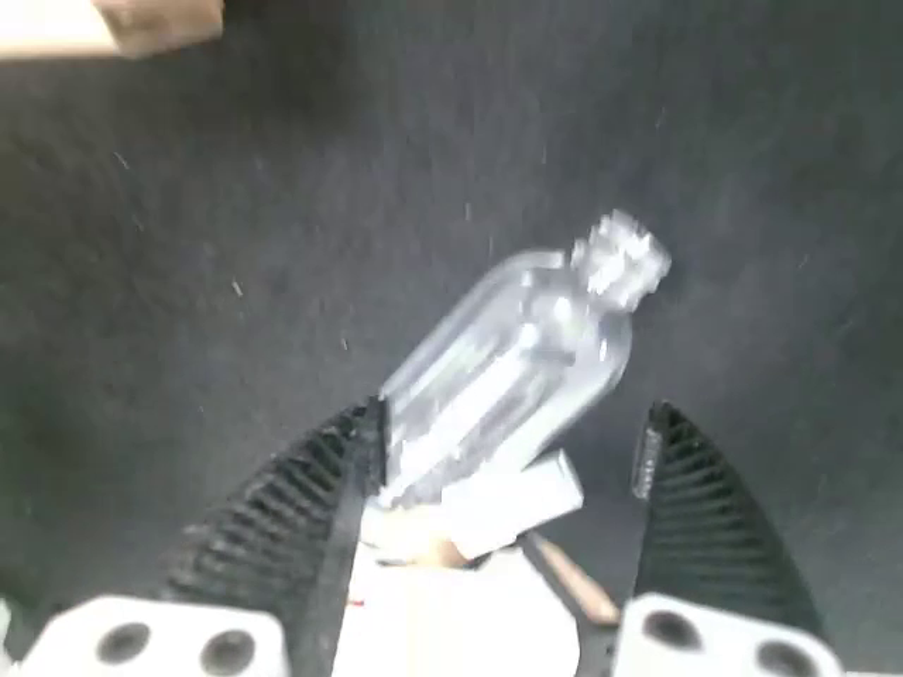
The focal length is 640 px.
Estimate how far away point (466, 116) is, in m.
0.155
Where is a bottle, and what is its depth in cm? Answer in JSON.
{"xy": [531, 346], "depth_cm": 17.8}
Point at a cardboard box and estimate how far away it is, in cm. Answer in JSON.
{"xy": [133, 28], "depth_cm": 11.7}
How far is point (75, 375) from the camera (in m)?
0.201
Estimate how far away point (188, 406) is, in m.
0.204
